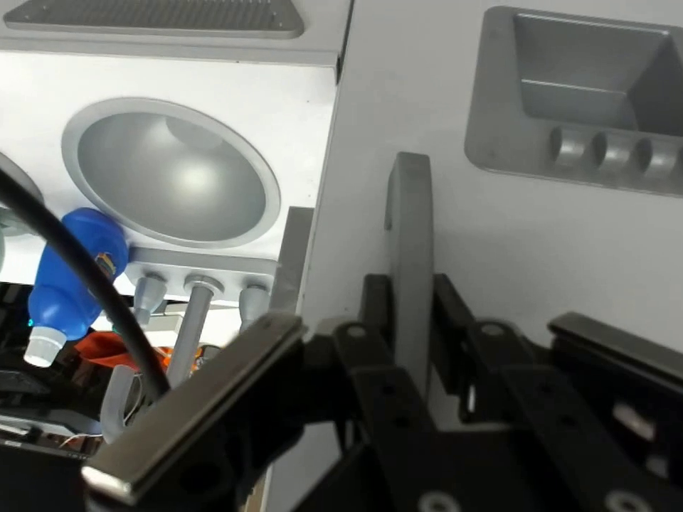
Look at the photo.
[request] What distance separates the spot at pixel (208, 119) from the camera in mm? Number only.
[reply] 328
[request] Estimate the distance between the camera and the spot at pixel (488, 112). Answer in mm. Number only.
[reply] 261
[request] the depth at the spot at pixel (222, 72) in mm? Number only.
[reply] 299
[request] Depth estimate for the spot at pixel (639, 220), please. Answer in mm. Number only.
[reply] 227
